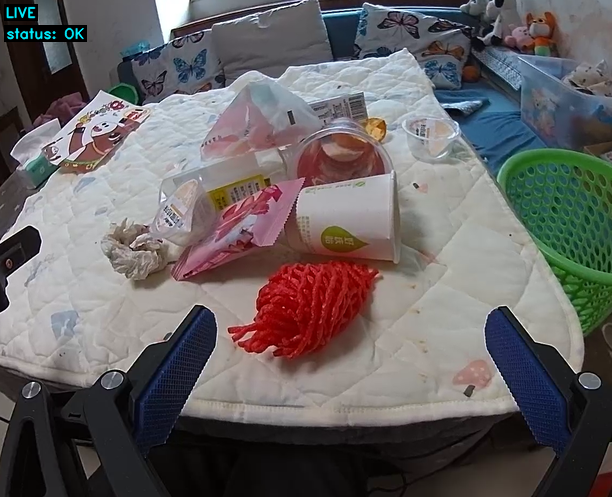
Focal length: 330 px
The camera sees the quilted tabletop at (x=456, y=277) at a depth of 24 centimetres.
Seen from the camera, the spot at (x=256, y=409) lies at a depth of 20 centimetres.
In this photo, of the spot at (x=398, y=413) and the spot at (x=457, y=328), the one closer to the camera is the spot at (x=398, y=413).
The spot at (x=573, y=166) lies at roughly 38 centimetres from the camera.
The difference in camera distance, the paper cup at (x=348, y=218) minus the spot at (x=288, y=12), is -114 centimetres.
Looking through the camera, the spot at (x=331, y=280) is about 20 centimetres away.
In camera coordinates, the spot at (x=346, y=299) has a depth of 21 centimetres.
